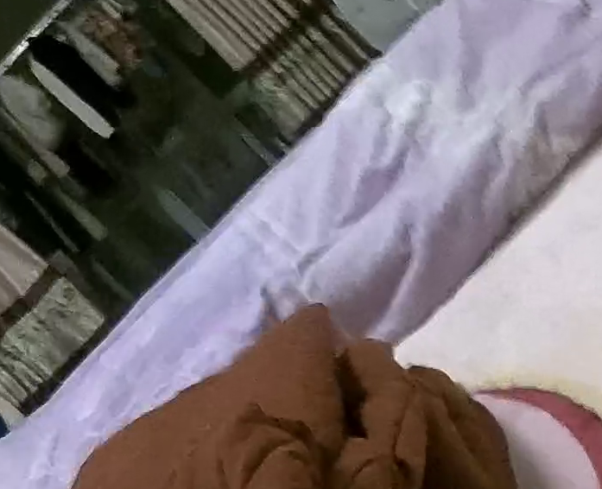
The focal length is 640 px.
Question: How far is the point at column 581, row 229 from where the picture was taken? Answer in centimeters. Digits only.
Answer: 37.8

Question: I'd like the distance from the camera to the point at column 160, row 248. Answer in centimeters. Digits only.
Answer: 360.9

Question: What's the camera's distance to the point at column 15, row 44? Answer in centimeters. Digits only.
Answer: 298.9

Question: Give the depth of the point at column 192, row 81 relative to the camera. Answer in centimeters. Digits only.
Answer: 345.0

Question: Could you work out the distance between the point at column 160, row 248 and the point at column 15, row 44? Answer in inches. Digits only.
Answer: 55.9

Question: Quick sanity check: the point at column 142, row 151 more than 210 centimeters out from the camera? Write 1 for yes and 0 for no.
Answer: 1

